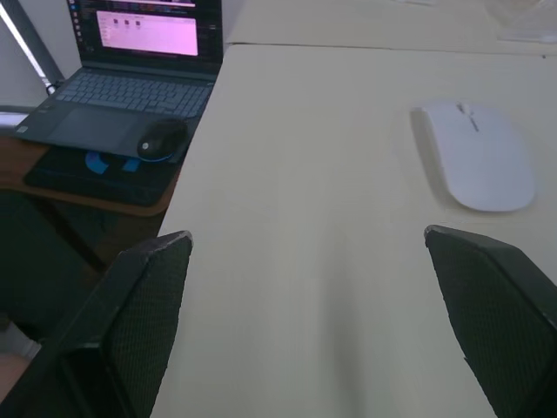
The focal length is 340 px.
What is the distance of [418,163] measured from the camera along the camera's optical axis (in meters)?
0.24

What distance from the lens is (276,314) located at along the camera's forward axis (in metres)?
0.17

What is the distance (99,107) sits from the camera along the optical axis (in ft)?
2.02

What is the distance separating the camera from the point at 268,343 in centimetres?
16.4

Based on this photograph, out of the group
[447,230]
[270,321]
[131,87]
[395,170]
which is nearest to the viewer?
[447,230]

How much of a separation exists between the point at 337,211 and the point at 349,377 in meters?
0.10

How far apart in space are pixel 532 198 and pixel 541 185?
0.064 ft

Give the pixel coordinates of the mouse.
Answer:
(479, 157)

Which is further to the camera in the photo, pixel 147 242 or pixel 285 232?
pixel 285 232

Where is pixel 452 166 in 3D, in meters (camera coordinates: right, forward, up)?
(0.116, 0.226, 0.027)

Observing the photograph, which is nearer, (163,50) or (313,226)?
(313,226)

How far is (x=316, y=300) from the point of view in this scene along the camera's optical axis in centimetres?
18.0

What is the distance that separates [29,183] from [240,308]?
49.7 cm

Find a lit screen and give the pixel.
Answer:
(148, 33)

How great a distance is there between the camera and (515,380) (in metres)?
0.06

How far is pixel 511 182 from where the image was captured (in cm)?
22.1

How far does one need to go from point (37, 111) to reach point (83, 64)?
19.9 centimetres

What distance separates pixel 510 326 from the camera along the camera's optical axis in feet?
0.21

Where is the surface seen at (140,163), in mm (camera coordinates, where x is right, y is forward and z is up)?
(-212, 520, 68)
